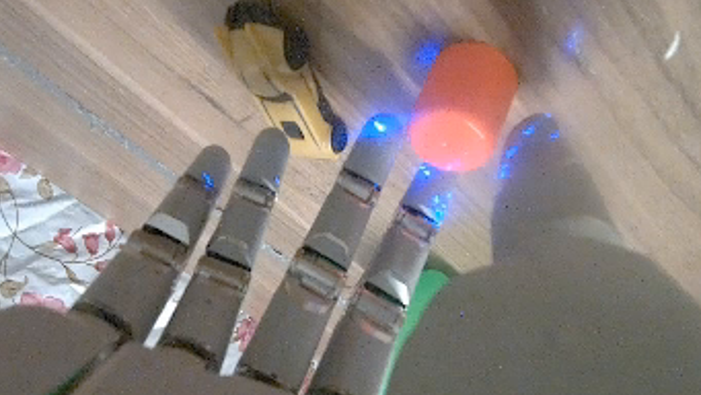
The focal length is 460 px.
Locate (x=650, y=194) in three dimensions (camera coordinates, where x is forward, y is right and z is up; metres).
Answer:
(0.162, 0.095, -0.001)

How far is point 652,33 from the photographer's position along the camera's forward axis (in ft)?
0.41

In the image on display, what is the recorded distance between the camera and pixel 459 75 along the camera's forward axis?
13.9 centimetres

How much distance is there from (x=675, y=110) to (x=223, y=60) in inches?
6.12

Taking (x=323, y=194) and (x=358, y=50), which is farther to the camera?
(x=323, y=194)

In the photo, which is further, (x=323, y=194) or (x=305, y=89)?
(x=323, y=194)

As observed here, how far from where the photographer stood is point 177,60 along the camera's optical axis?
212mm

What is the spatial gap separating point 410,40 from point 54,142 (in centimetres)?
35.6

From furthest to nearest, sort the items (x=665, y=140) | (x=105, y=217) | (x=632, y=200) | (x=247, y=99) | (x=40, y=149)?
1. (x=105, y=217)
2. (x=40, y=149)
3. (x=247, y=99)
4. (x=632, y=200)
5. (x=665, y=140)

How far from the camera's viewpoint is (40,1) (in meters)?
0.22

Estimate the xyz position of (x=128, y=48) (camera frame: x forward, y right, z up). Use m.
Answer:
(0.220, -0.107, 0.065)

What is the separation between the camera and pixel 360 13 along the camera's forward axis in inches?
6.03

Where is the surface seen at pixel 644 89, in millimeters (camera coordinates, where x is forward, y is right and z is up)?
(137, 76, 25)

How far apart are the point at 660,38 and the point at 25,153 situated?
1.692 ft

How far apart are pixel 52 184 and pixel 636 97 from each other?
0.55 meters

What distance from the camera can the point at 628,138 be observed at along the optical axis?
15.0 cm

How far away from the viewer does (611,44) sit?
5.14 inches

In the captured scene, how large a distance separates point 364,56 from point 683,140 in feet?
0.31

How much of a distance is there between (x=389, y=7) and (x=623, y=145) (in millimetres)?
80

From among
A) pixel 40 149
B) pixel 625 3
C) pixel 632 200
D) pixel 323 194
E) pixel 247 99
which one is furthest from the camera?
pixel 40 149

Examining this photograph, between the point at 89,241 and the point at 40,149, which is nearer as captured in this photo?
the point at 40,149

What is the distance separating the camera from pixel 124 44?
21.9 centimetres

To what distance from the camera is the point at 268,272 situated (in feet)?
1.33
